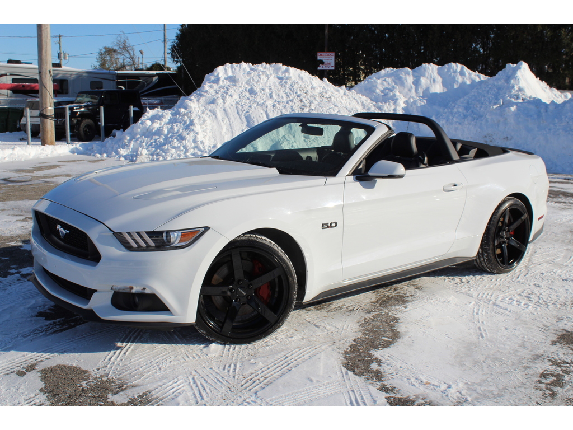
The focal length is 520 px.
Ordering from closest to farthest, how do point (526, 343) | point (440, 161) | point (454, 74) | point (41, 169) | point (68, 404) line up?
point (68, 404) < point (526, 343) < point (440, 161) < point (41, 169) < point (454, 74)

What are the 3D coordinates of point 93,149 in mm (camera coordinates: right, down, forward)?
(-5437, -1839, 14547)

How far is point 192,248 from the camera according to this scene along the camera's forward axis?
2.98 m

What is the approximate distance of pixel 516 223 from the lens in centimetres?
490

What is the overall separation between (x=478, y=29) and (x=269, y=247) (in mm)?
24685

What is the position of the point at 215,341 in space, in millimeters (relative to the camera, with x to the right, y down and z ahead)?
(-460, 824, 3354)

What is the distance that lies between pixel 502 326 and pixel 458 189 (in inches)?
45.9

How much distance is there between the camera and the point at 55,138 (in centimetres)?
1922

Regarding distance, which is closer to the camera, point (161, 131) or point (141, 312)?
point (141, 312)

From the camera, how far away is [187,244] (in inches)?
118

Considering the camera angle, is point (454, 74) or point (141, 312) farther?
point (454, 74)

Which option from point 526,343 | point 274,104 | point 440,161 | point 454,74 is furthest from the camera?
point 454,74

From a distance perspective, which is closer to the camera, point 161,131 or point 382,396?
point 382,396

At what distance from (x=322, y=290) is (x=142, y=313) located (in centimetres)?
127

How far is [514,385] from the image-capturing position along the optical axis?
2953 mm

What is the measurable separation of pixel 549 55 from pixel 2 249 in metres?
23.5

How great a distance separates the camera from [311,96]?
1508 cm

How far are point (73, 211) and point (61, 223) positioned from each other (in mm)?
120

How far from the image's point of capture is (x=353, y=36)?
27.9 metres

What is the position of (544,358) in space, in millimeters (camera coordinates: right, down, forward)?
(1641, 914, 3285)

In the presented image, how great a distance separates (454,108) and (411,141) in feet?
42.9

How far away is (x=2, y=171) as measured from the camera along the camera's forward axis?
438 inches

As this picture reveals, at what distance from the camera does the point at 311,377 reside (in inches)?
118
